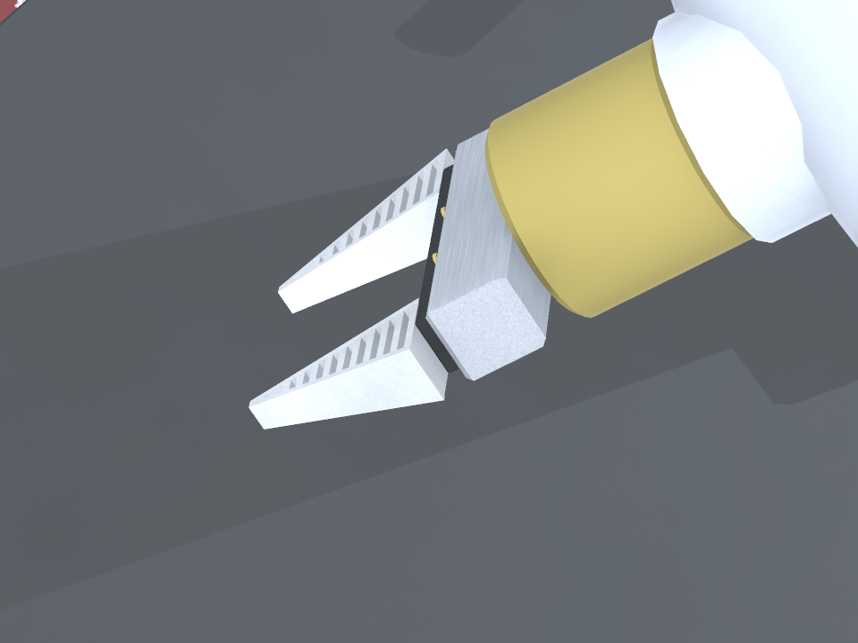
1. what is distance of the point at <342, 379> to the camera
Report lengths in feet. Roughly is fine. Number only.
4
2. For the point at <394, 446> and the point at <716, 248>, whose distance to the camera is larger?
point at <394, 446>
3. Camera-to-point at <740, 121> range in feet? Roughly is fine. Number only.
4
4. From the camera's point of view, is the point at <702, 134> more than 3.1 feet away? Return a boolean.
True
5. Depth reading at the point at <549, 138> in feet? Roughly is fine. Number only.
4
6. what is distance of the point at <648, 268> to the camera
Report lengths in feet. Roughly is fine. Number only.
4
